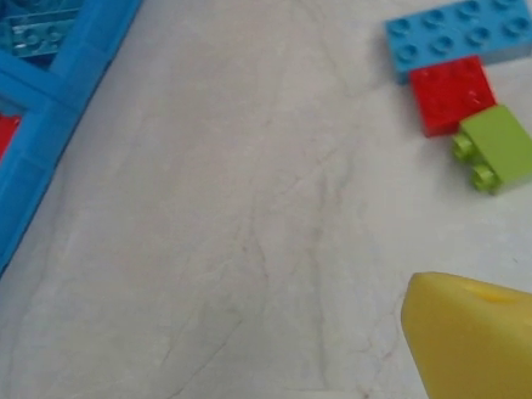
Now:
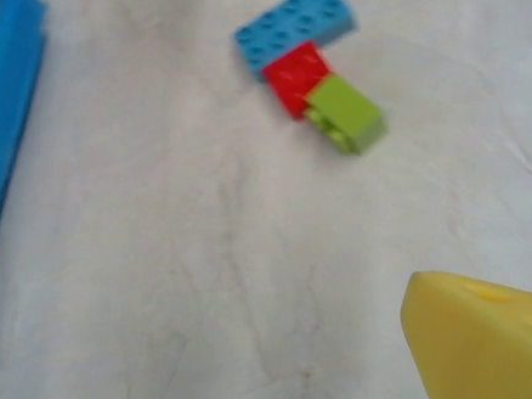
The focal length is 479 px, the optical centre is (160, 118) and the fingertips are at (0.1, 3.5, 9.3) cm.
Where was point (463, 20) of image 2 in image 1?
out of view
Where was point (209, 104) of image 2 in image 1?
[331, 87]
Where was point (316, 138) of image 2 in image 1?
[446, 160]
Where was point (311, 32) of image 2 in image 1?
[482, 47]
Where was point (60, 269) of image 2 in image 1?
[123, 207]
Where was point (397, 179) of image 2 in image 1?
[530, 235]
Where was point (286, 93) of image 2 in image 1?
[430, 105]
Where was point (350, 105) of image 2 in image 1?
[513, 146]
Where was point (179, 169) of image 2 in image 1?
[278, 146]
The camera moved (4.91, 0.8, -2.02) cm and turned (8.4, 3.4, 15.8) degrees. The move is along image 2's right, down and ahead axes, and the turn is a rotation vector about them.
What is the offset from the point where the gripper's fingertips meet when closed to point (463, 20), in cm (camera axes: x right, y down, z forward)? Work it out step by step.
Match in image 1: out of view, so can't triangulate
Estimated depth: about 24.6 cm
Right of the camera: about 15.8 cm
Down from the camera: about -5.1 cm
From the fingertips = (right, down, depth) - fingertips = (15.8, -5.1, 24.6) - (0.1, 3.5, 9.3) = (15.7, -8.6, 15.3) cm
Between the fingers? no
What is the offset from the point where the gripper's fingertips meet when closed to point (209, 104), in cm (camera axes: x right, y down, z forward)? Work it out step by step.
Match in image 1: (331, 87)
Lens distortion: small
Without the rotation = (331, 87) rotated by (-8.4, -3.4, -15.8) degrees = (294, 116)
Shift in x = 294 - 209 = 85 px
Pixels from centre = 294 - 160 = 134 px
Depth = (focal length * move right - pixels from centre * move ahead) / shift = (479 * 4.91 - 134 * (-2.02)) / 85 = (2351.89 - (-270.68)) / 85 = 2622.57 / 85 = 30.9 cm
Right of the camera = (x - centre x) * depth / focal length = (209 - 160) * 30.9 / 479 = 3.2 cm
Down from the camera = (y - centre y) * depth / focal length = (104 - 118) * 30.9 / 479 = -0.9 cm
From the fingertips = (right, down, depth) - fingertips = (3.2, -0.9, 30.9) - (0.1, 3.5, 9.3) = (3.1, -4.4, 21.6) cm
Between the fingers? no
